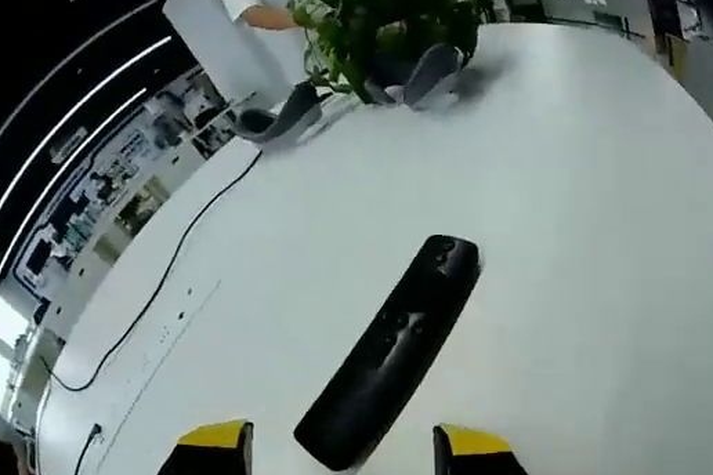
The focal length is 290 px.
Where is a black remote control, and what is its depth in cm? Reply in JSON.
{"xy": [395, 347], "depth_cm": 14.8}
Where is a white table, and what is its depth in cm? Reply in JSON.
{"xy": [581, 202], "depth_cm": 15.8}
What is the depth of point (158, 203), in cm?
222.9
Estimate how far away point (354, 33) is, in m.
0.324
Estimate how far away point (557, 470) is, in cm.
8.5
